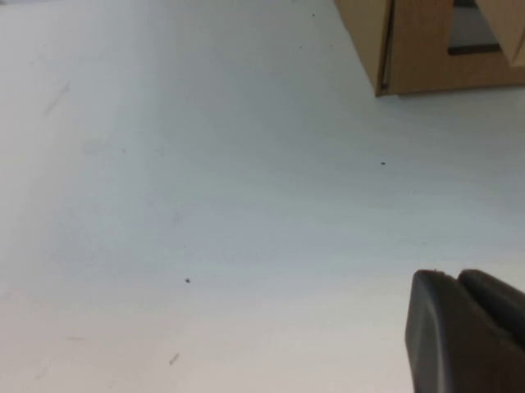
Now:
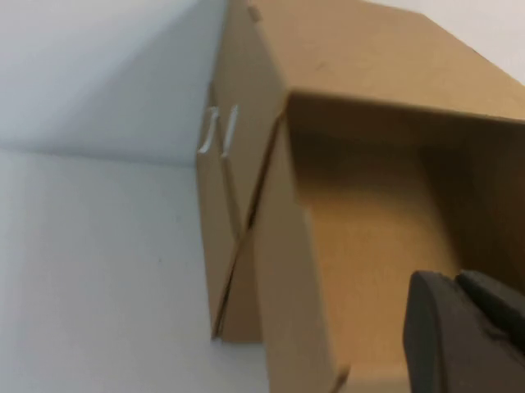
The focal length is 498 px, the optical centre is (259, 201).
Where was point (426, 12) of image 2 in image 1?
out of view
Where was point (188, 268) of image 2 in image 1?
[331, 46]
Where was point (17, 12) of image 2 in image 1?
out of view
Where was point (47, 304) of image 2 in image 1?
[186, 88]
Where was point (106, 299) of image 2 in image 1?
[245, 78]
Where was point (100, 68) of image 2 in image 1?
out of view
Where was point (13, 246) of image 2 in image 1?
[142, 52]
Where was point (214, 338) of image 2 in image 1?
[379, 95]
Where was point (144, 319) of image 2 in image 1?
[291, 88]
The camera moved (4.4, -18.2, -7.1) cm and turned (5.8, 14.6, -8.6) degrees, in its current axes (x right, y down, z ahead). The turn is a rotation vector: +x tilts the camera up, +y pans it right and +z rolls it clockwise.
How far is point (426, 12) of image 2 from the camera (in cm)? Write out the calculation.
Match in image 1: out of view, so can't triangulate
Depth by eye ≈ 69.4 cm
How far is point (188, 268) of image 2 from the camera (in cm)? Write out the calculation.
Match in image 1: (331, 46)
Lens distortion: small
Without the rotation = (331, 46) rotated by (-5.8, -14.6, 8.6) degrees = (221, 104)
Disparity in y = 104 - 268 = -164 px
Pixels from centre = 104 - 201 = -97 px
Depth = (focal length * move down - pixels from centre * move ahead) / disparity = (498 * (-18.2) - (-97) * (-7.1)) / (-164) = (-9063.6 - 688.7) / (-164) = -9752.3 / (-164) = 59.5 cm
